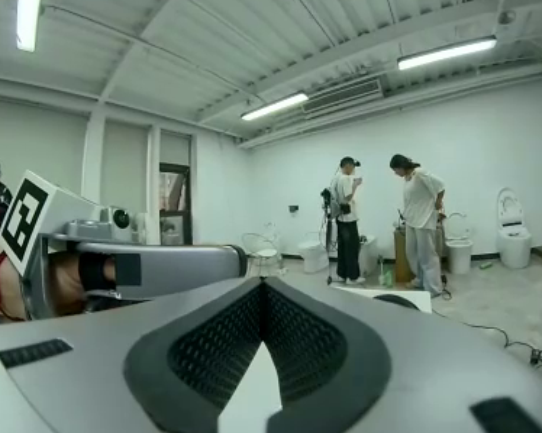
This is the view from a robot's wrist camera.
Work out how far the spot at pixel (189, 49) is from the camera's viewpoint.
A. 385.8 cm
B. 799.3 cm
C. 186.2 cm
C.
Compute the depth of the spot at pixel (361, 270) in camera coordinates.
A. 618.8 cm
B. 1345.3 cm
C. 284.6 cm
C.
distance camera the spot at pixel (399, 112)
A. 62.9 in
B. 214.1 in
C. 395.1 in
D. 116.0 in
D.
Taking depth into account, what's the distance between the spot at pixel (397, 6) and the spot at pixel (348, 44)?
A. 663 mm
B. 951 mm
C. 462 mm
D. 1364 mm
A.
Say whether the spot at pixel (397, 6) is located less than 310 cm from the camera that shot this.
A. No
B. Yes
B.
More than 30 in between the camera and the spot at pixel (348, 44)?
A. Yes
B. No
A.
